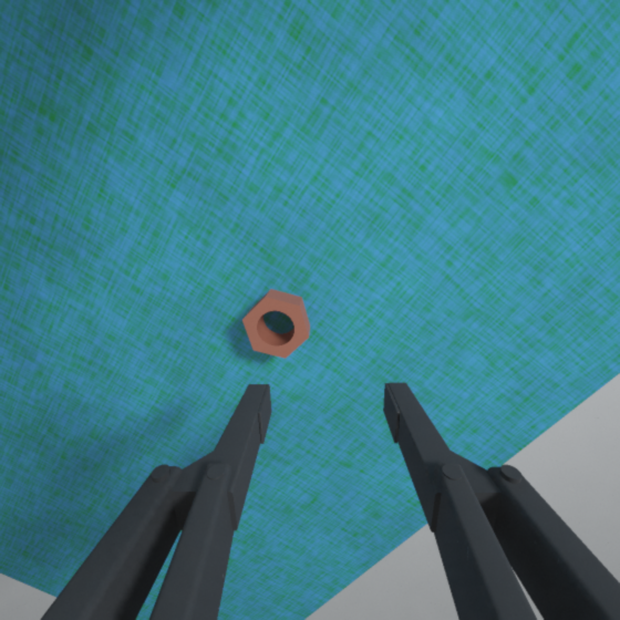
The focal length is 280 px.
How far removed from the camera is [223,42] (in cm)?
15.2

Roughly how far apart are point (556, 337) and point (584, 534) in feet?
5.719

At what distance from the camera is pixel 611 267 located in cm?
18.0

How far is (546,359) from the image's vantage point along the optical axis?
0.202 metres

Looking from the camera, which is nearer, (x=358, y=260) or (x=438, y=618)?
(x=358, y=260)

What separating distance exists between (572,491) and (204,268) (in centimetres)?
168.8

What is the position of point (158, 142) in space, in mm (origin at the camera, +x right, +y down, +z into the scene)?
(-91, -101, 169)

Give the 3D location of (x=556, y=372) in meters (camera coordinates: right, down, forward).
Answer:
(0.180, 0.046, 0.205)

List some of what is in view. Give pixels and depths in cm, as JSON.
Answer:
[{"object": "nut", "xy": [274, 339], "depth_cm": 19.5}]

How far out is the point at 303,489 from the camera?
25.3 centimetres

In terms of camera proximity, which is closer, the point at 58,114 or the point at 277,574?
the point at 58,114

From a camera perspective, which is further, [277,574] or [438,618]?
[438,618]

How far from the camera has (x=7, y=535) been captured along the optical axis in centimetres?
29.1

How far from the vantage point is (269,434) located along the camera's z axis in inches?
9.24

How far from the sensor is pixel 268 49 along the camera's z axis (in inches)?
5.98

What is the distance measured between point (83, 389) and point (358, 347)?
224 mm

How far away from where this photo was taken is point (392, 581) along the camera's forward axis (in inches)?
54.54

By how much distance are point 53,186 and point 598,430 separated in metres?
1.615
